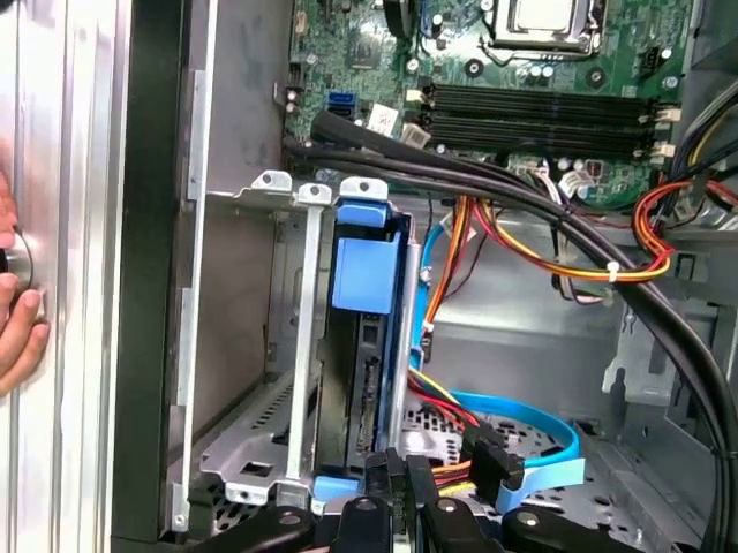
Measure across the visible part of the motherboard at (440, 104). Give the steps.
True span ≈ 24.0 cm
Edges: (284, 104), (678, 104)
Span in pixels = 678 - 284 = 394 px
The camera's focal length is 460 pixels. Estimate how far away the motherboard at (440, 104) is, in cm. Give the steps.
Distance from the camera = focal length × true span / span in pixels = 460 × 24.0 / 394 = 28.0 cm
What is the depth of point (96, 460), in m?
0.368
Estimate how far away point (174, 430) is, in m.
0.171
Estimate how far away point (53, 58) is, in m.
0.340
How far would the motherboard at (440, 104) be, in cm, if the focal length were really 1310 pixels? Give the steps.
Distance from the camera = focal length × true span / span in pixels = 1310 × 24.0 / 394 = 79.8 cm
